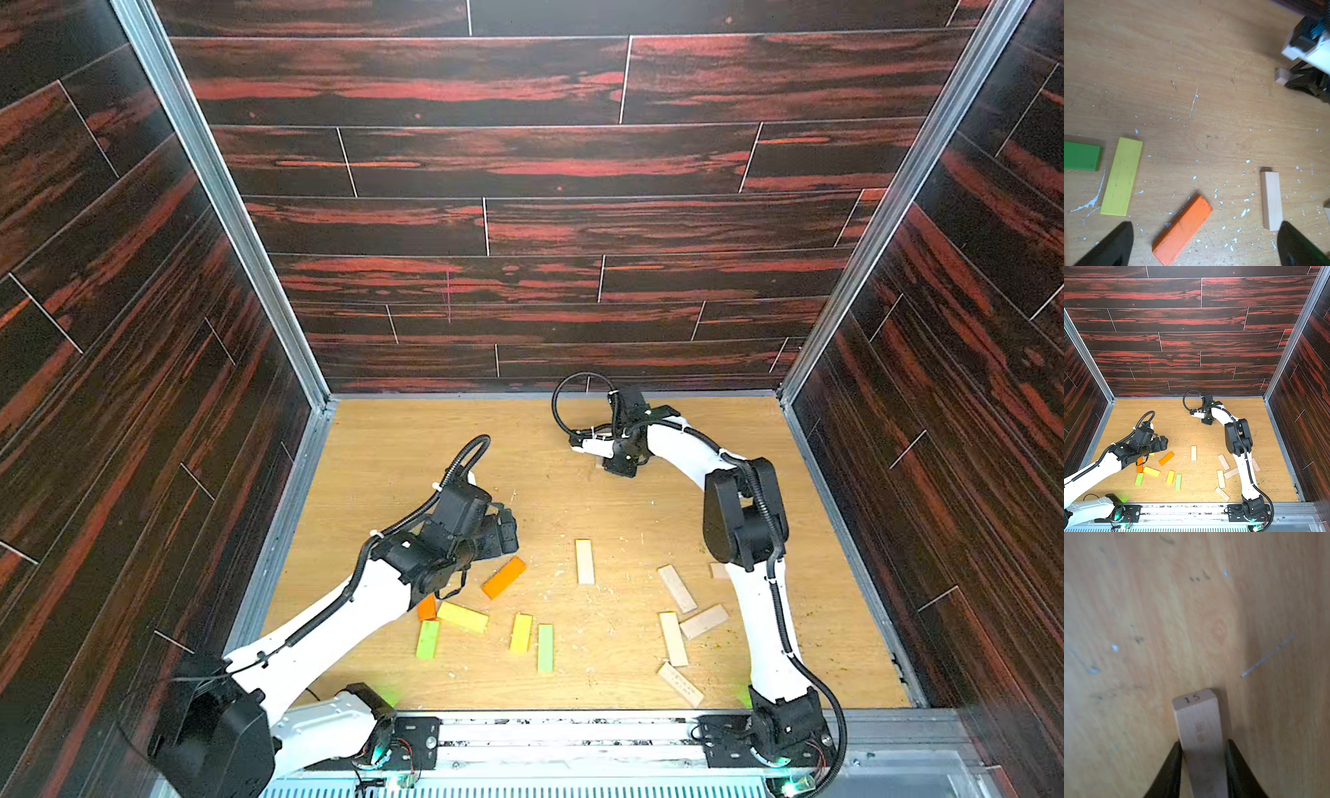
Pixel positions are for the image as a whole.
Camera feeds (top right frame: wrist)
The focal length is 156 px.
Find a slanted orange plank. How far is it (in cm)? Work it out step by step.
Pixel: (1182, 231)
Endpoints: (1171, 222), (1192, 238)
Size in the image = sqrt((1192 - 1171)**2 + (238 - 222)**2) = 26 px
True size ~ 3.4 cm
Depth = focal length * true size / size in the image = 156 * 3.4 / 26 = 20.4 cm
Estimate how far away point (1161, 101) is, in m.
0.25
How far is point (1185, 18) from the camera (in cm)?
29.7
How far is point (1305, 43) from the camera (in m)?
0.23
